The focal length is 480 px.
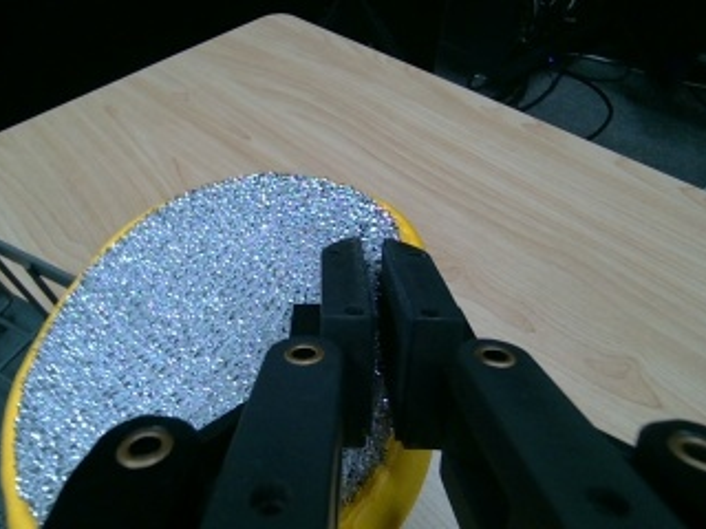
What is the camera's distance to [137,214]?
1.104 feet

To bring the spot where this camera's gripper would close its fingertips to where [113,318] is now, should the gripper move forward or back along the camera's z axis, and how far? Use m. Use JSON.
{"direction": "forward", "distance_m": 0.018}

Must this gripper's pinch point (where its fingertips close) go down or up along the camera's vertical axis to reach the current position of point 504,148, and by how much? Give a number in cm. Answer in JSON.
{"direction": "up", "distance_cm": 9.6}

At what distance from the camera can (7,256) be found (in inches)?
7.22

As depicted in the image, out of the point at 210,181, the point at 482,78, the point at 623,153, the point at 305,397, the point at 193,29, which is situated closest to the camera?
the point at 305,397

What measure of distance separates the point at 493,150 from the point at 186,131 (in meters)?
0.252

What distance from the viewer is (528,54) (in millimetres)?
1539

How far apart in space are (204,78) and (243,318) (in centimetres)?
40.5

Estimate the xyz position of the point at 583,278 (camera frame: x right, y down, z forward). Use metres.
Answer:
(0.138, 0.009, 0.292)

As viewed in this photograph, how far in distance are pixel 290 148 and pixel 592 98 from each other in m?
1.544

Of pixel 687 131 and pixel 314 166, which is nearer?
pixel 314 166

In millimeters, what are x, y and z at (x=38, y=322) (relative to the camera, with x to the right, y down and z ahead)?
(-159, 30, 235)

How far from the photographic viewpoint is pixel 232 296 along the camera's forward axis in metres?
0.127

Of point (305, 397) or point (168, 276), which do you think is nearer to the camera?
point (305, 397)

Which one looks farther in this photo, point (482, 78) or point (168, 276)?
point (482, 78)

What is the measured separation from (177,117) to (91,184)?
0.324 ft

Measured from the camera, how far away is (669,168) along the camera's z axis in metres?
1.368

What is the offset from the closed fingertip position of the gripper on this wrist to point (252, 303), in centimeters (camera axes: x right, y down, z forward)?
(-3.0, 0.4, 1.1)

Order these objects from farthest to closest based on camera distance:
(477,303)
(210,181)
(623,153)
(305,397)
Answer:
1. (623,153)
2. (210,181)
3. (477,303)
4. (305,397)

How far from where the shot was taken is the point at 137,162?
1.233ft

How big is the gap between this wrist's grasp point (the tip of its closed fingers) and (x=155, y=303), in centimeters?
6.2

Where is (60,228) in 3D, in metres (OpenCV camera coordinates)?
(-0.208, -0.026, 0.330)

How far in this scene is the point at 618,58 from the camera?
1695 millimetres

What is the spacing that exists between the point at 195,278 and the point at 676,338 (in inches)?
10.13

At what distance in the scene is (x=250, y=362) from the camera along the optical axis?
0.358 ft

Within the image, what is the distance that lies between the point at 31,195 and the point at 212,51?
0.782 feet

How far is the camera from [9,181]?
0.364 m
